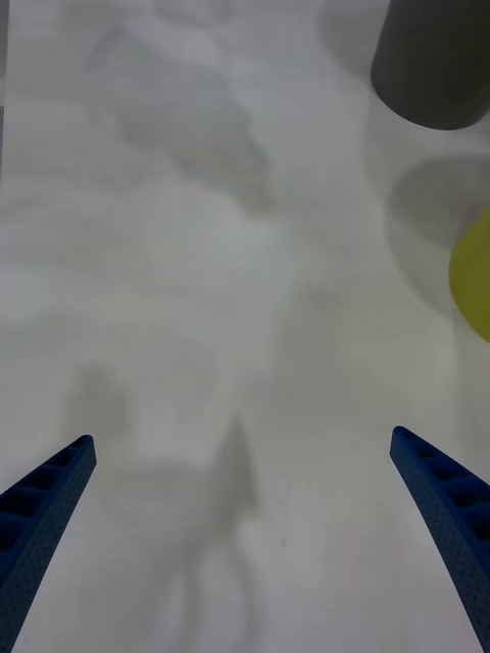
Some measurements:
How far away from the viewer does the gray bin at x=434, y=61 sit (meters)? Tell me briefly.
0.424 metres or so.

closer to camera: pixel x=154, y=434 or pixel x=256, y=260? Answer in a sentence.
Pixel x=154, y=434 is the nearer one.

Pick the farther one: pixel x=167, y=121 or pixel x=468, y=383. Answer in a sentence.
Pixel x=167, y=121 is further.

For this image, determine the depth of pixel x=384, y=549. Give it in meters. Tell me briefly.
Close to 0.307 metres.

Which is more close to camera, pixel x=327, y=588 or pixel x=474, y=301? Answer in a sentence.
Pixel x=327, y=588 is closer to the camera.

